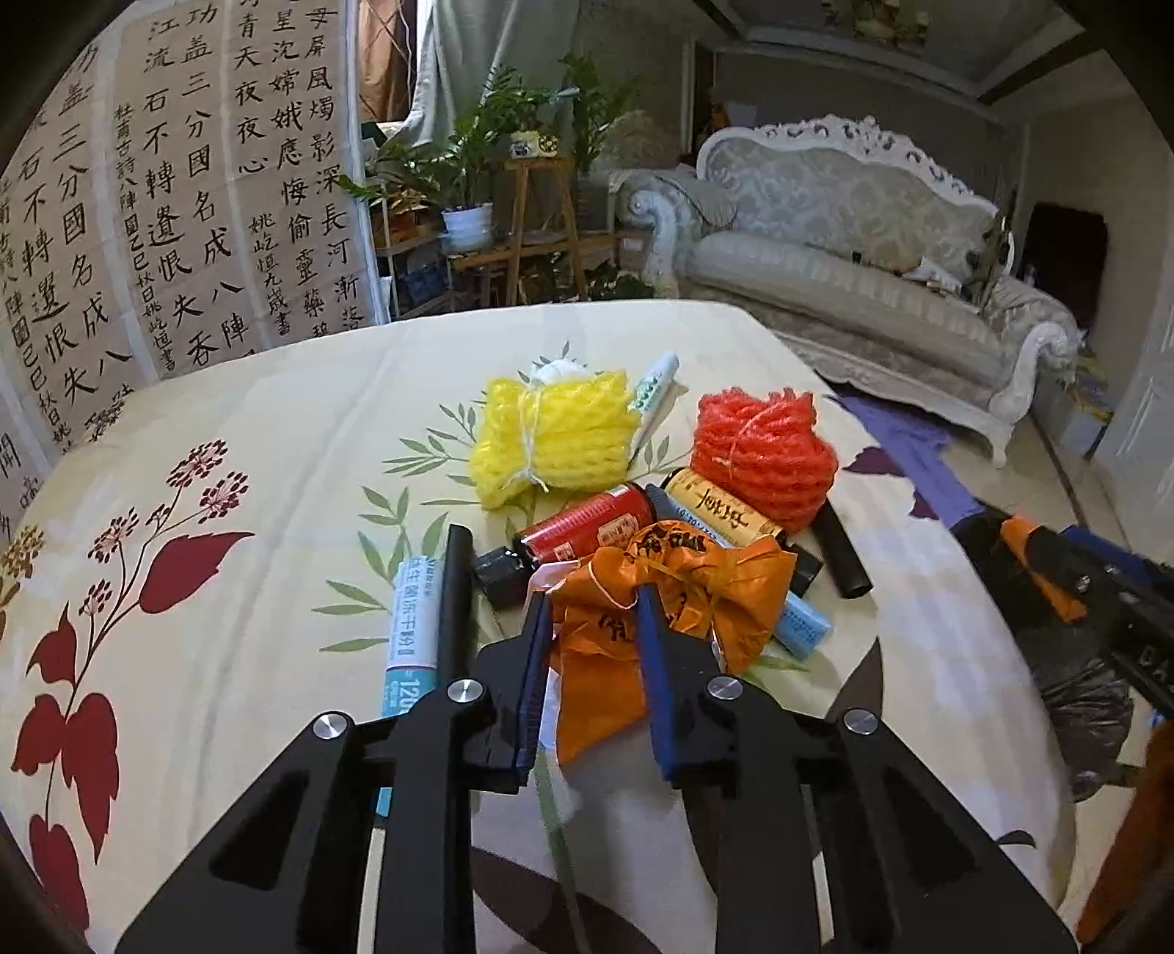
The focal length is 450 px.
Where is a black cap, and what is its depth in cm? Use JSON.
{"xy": [503, 574], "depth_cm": 14.9}
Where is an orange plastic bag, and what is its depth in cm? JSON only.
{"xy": [719, 591], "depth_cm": 11.8}
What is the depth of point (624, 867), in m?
0.094
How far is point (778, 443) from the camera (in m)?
0.163
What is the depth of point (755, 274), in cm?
138.9
